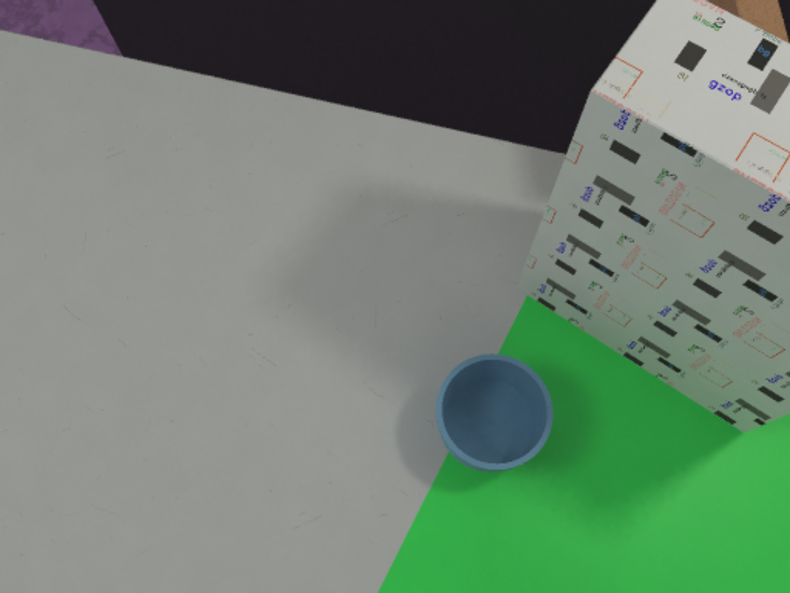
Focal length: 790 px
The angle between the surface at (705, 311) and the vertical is 0 deg.
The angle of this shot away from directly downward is 20 deg.
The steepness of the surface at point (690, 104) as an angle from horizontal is 0 deg.
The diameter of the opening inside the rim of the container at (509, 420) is 7 cm.
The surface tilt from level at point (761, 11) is 0 deg.
